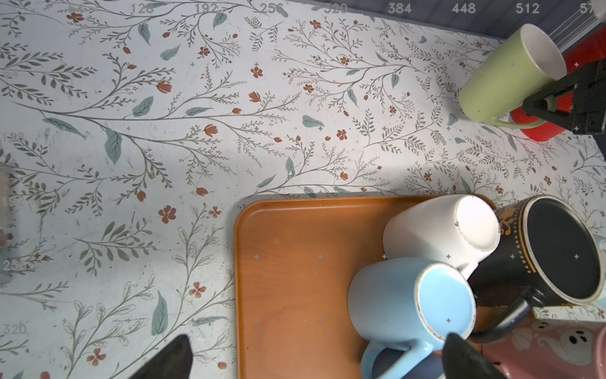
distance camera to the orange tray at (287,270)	27.2 centimetres
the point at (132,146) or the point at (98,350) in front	the point at (98,350)
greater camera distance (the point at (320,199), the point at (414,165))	the point at (414,165)
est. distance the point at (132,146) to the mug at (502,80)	46.1 centimetres
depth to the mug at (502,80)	32.9 centimetres
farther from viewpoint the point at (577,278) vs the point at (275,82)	the point at (275,82)
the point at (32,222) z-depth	24.0 centimetres
